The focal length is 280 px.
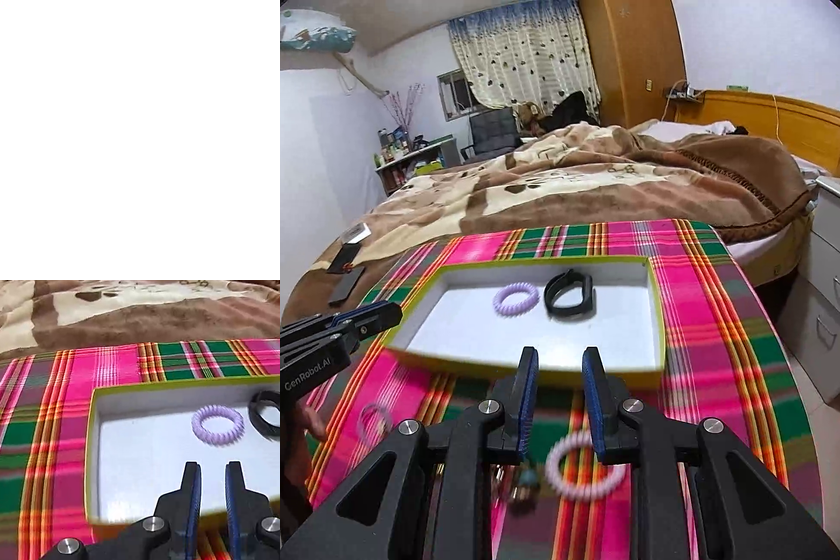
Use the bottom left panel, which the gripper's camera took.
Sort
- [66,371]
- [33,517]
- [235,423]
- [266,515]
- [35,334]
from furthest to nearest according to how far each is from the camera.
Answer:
[35,334] > [66,371] > [235,423] > [33,517] > [266,515]

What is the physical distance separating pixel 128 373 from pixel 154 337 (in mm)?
249

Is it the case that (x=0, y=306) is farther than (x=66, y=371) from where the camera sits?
Yes

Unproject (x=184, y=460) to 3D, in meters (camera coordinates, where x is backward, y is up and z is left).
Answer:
(-0.249, -0.037, -0.039)

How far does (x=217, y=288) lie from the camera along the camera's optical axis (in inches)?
34.01

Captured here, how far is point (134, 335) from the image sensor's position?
1.909 ft

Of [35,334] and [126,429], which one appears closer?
[126,429]

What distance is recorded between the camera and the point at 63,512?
0.710 ft

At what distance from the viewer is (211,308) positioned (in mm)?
680

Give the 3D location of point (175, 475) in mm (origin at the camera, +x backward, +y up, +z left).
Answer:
(-237, -48, -29)

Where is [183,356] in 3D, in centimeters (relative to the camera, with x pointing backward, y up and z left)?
(-39.0, 9.2, -6.1)

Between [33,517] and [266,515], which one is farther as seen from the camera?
[33,517]

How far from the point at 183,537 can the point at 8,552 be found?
178 millimetres

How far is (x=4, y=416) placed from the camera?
30.7cm

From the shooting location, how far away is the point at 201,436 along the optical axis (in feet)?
0.866

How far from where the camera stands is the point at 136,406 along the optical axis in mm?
297

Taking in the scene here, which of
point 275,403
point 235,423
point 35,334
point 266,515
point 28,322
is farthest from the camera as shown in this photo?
point 28,322

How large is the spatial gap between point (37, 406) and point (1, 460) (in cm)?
8.5

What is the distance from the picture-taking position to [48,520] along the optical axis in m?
0.210

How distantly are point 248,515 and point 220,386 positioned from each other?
228 millimetres

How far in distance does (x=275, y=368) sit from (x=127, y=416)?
0.740ft

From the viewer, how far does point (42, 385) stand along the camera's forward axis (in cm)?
35.2
